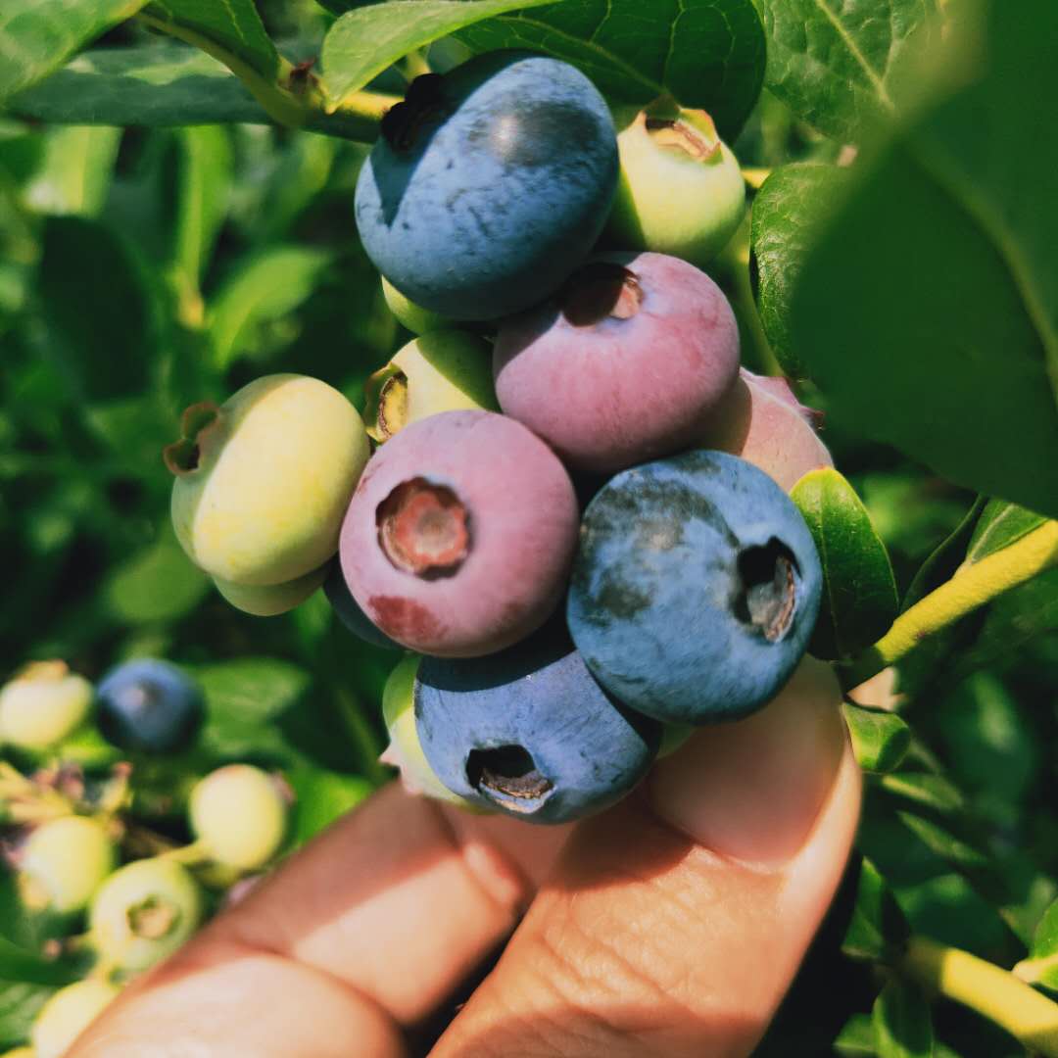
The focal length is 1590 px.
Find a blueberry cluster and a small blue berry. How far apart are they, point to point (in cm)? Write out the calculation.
Blueberry cluster: pixel (532, 448), depth ≈ 10.1 cm
Small blue berry: pixel (531, 731), depth ≈ 10.8 cm
Difference in the image plane ≈ 1.9 cm
Depth difference = 10.8 − 10.1 = 0.7 cm
Total distance = √(difference in the image plane² + depth difference²) = √(1.9² + 0.7²) = 2.0 cm
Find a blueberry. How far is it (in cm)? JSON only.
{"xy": [695, 587], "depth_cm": 10.1}
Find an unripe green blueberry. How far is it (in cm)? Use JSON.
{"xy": [266, 478], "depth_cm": 10.5}
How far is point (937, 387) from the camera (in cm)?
8.4
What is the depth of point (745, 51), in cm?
11.5
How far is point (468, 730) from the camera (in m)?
0.110
